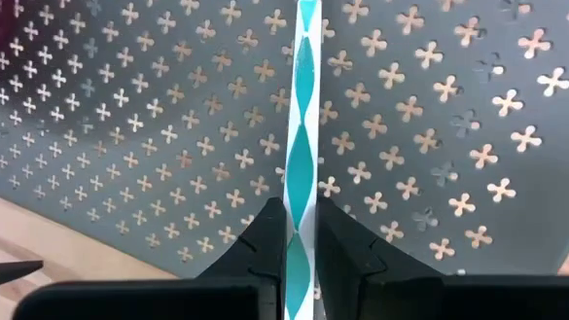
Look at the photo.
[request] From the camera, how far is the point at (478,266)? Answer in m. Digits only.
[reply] 0.106
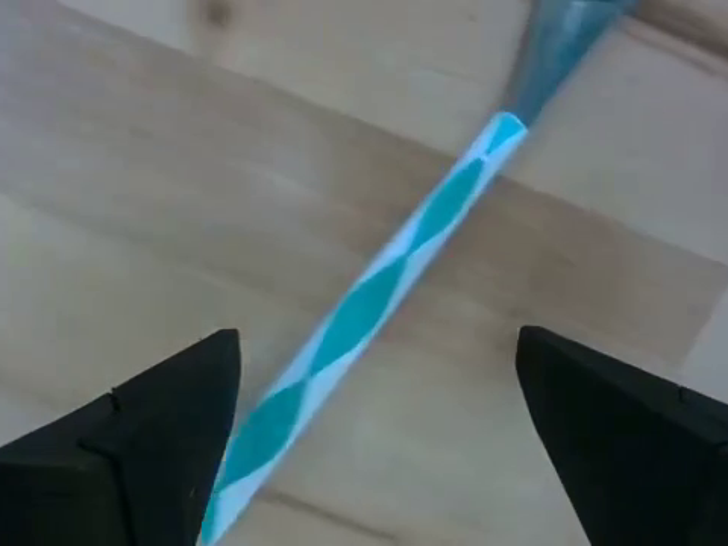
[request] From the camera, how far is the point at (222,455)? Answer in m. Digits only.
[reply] 0.094
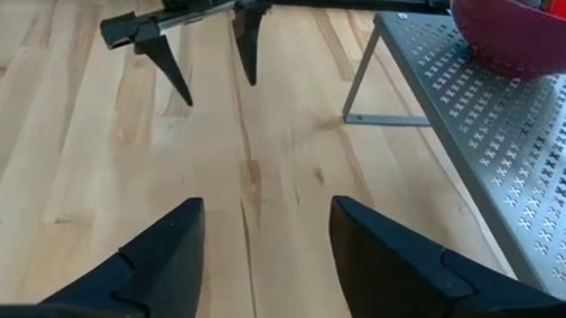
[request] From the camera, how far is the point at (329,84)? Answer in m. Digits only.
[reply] 0.570
